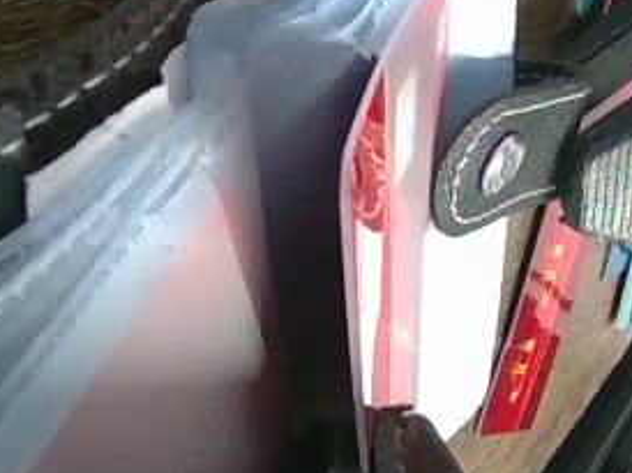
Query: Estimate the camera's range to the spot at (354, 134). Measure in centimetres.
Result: About 7.9 centimetres.
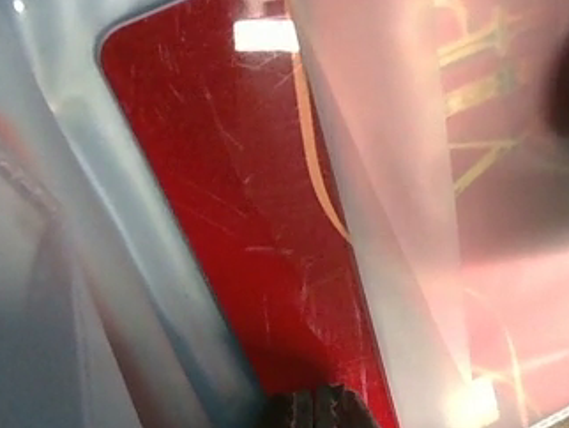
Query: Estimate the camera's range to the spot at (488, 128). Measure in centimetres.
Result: About 8.1 centimetres.
